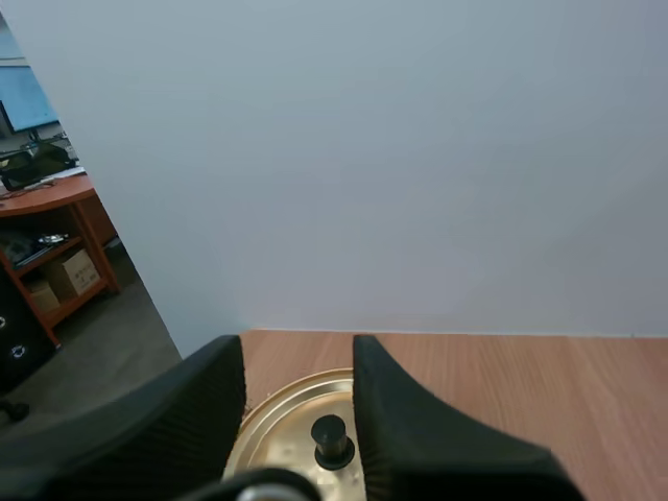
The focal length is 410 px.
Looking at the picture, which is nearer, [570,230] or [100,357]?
[570,230]

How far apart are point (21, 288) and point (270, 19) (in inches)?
80.00

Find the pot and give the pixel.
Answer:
(268, 436)

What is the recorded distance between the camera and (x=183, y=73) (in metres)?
0.39

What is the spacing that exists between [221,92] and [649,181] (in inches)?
15.54

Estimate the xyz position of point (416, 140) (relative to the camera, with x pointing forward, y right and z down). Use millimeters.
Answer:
(372, 69, -100)

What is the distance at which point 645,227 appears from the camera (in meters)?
0.36

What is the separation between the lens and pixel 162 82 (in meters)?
0.40

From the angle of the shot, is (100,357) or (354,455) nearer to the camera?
(354,455)

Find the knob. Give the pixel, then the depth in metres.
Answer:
(334, 442), 0.261 metres

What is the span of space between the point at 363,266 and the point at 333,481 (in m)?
0.24

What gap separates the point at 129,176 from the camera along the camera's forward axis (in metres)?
0.48

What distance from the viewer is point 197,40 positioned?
1.212 ft

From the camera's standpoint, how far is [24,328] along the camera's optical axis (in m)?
1.78

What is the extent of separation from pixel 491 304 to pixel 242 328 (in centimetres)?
32.9

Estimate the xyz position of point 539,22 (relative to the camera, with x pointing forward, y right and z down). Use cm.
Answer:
(30.3, 14.9, -17.1)

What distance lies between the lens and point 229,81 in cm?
38.3

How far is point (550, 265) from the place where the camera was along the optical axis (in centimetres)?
40.4

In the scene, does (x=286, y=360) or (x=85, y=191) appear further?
(x=85, y=191)
